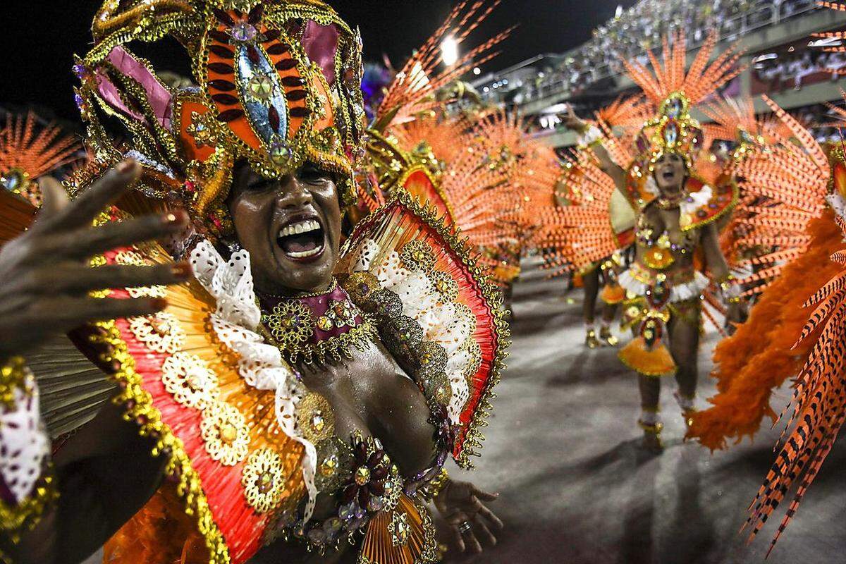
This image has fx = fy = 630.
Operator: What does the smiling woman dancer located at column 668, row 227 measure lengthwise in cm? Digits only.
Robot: 222
